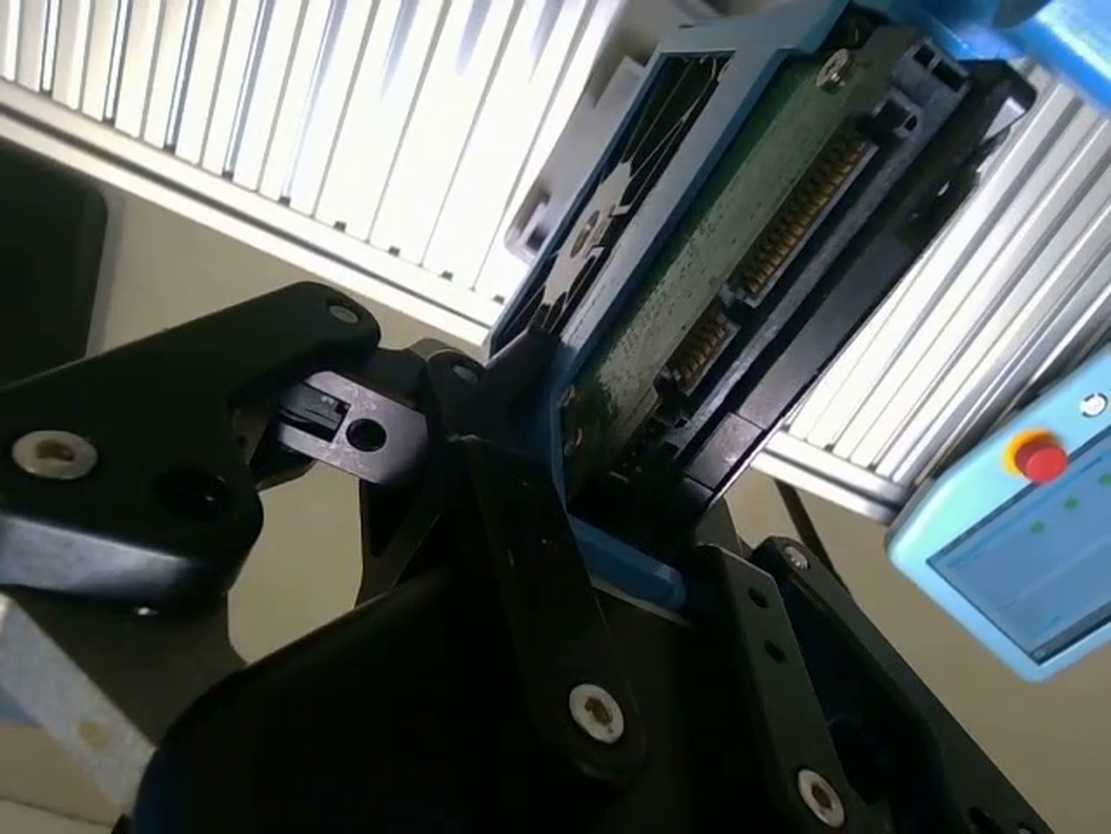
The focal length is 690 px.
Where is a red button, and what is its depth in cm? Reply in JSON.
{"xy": [1038, 459], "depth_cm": 47.1}
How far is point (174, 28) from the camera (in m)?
0.434
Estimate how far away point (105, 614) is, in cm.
6.4
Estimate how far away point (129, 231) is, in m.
1.333
